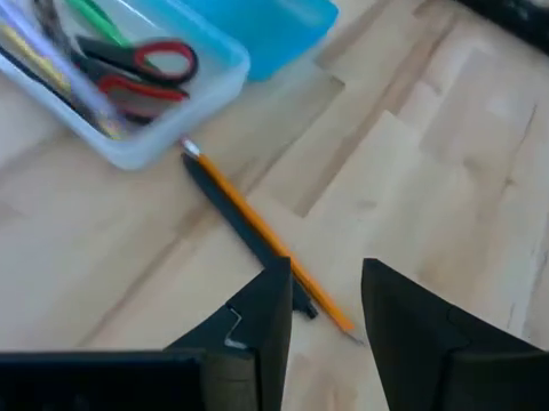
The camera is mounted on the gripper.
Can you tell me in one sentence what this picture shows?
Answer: A gripper's two dark fingers point toward an orange pencil and a dark pen-like object lying side by side on a wooden surface, near a clear plastic container holding scissors and other items, with a blue container or lid beside it.
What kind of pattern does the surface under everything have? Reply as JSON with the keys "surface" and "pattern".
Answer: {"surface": "light wood", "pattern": "wood grain in joined strips of varying shades"}
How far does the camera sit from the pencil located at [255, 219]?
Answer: roughly 10.4 in
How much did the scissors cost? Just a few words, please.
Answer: Can't tell from the photo.
